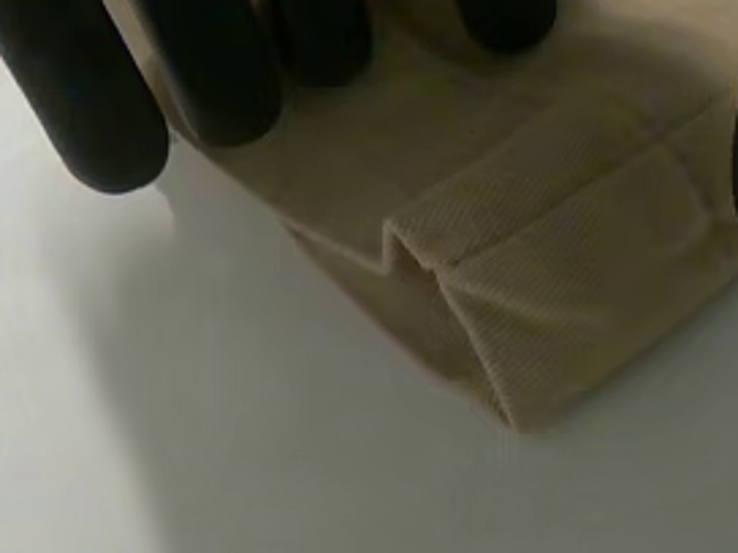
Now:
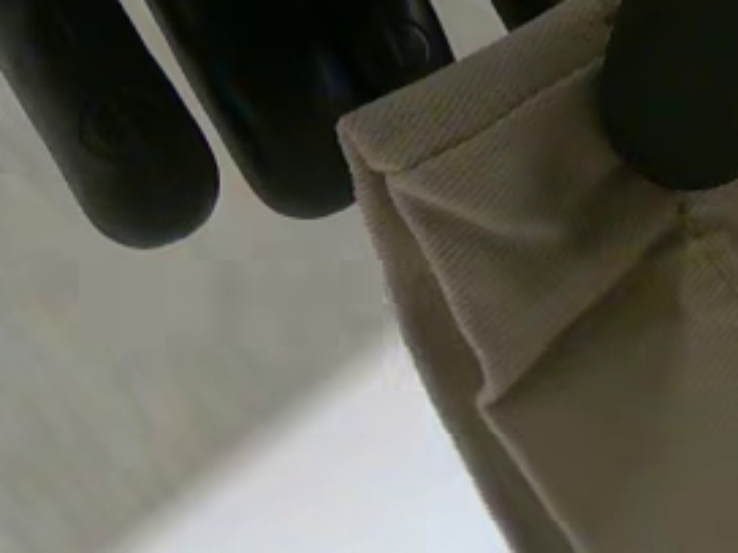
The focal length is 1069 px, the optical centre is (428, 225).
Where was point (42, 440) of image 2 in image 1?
out of view
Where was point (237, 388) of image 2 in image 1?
out of view
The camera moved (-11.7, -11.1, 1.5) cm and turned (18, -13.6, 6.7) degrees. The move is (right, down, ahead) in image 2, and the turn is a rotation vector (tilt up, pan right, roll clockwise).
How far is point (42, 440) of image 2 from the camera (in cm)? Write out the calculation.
In image 1: out of view, so can't triangulate
Estimated depth ≈ 68.1 cm
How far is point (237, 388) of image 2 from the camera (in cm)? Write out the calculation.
In image 1: out of view, so can't triangulate
Estimated depth ≈ 71.4 cm
